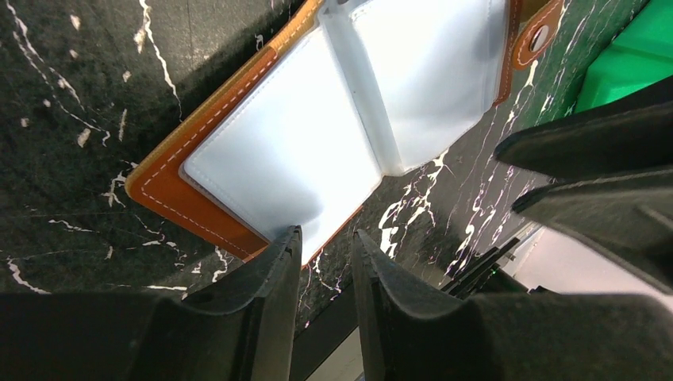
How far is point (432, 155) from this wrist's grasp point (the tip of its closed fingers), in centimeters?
6.7

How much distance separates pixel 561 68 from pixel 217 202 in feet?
1.005

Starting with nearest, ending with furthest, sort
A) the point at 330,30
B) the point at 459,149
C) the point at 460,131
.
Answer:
the point at 330,30
the point at 460,131
the point at 459,149

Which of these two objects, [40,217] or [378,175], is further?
[378,175]

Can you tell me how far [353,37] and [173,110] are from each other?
5.8cm

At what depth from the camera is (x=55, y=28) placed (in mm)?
73

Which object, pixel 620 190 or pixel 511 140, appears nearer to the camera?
pixel 620 190

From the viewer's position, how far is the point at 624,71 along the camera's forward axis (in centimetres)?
31.0

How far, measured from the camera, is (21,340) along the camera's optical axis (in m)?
0.030

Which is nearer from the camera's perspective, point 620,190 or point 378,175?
point 620,190

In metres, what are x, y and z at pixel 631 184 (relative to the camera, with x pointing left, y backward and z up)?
(-0.098, -0.110, 0.003)

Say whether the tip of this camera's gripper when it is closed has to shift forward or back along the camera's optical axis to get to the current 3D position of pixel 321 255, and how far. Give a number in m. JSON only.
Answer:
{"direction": "forward", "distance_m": 0.048}

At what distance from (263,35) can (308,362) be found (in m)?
0.200

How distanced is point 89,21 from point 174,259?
0.083 m

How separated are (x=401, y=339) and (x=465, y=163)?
232mm

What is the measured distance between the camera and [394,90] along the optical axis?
0.127 m

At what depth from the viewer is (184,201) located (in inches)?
4.04

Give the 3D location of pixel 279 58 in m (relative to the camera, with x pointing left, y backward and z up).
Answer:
(0.015, -0.101, 0.040)

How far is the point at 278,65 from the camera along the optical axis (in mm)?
100

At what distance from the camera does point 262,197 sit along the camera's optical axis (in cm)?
12.2

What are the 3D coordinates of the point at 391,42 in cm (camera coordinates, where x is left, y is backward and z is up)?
(-2.0, -11.3, 5.0)

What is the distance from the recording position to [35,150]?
8.3 centimetres

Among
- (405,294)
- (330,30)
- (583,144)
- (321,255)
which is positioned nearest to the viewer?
(405,294)

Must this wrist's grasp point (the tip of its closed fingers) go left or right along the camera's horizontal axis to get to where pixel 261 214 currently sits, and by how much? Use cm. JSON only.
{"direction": "left", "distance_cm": 2.3}

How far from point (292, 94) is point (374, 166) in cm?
6.6

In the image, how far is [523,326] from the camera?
31mm

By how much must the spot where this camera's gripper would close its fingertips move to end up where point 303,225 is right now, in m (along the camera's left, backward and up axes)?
(0.009, 0.001, 0.004)
